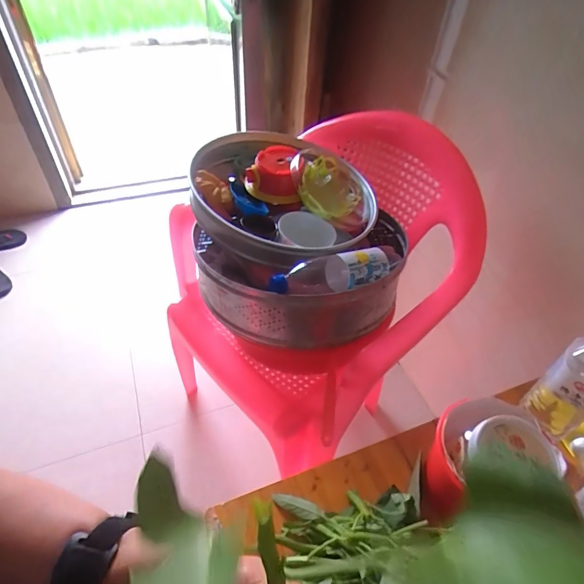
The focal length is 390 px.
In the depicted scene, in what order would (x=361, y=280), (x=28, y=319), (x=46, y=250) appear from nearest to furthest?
(x=361, y=280) → (x=28, y=319) → (x=46, y=250)

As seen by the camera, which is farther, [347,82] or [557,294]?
[347,82]

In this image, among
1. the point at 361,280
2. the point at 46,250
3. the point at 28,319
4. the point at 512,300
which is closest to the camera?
the point at 361,280

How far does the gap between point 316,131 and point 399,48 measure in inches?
18.19

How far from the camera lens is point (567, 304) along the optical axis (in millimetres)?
884

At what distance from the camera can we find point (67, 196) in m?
1.72

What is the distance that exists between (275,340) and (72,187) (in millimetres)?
1567

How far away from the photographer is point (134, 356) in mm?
1265

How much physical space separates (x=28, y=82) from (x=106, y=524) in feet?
5.93

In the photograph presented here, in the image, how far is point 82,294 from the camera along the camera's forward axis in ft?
4.46

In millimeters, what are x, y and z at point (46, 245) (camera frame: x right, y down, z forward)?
(-928, -176, 1477)

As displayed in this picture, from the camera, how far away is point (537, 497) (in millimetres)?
130

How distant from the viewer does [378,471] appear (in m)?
0.50

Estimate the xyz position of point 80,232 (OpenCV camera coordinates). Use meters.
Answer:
(-0.796, -0.225, 1.470)

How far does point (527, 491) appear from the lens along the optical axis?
132mm

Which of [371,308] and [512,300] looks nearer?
[371,308]

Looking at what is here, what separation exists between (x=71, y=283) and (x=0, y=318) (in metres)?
0.24

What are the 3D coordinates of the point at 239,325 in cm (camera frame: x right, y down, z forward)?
(-8.7, 5.5, 64.0)

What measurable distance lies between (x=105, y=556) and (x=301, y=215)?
54.4 centimetres

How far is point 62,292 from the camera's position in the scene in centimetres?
136.2

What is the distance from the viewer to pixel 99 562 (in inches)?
11.07

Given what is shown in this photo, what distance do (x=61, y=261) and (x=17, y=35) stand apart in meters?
0.88

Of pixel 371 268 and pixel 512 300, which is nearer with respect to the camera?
pixel 371 268
